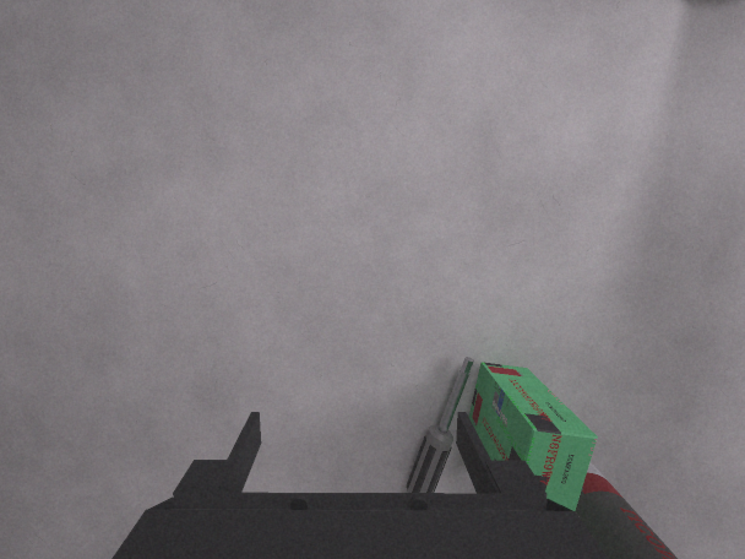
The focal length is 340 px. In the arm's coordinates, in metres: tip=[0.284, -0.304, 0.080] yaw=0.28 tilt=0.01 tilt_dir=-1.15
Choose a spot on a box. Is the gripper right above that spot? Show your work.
Box: at (532, 429)
Spot straight below the gripper: (357, 337)
Gap right in the image ≈ 0.089 m
Gap up in the image ≈ -0.019 m
Image right, in the arm's axes = (cos(yaw), sin(yaw)) = (cos(0.28), sin(0.28)) = (0.961, 0.276)
Image up, in the arm's axes = (-sin(yaw), cos(yaw)) = (-0.276, 0.961)
Move = gap right × image right + gap up × image up = 0.089 × (0.961, 0.276) + (-0.019) × (-0.276, 0.961) = (0.091, 0.006) m
Goal = tip + move = (0.284, -0.304) + (0.091, 0.006) = (0.375, -0.298) m
Distance to move = √(0.091² + 0.006²) = 0.091 m
Lined up (within 0.02 m)? 0.091 ≥ 0.02, so no
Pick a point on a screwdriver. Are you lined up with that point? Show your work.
Screwdriver: at (438, 441)
Spot straight below the gripper: (357, 337)
Gap right in the image ≈ 0.056 m
Gap up in the image ≈ -0.071 m
Image right, in the arm's axes = (cos(yaw), sin(yaw)) = (cos(0.28), sin(0.28)) = (0.961, 0.276)
Image up, in the arm's axes = (-sin(yaw), cos(yaw)) = (-0.276, 0.961)
Move = gap right × image right + gap up × image up = 0.056 × (0.961, 0.276) + (-0.071) × (-0.276, 0.961) = (0.073, -0.053) m
Goal = tip + move = (0.284, -0.304) + (0.073, -0.053) = (0.357, -0.357) m
Distance to move = √(0.073² + (-0.053)²) = 0.090 m
Lined up (within 0.02 m)? 0.090 ≥ 0.02, so no
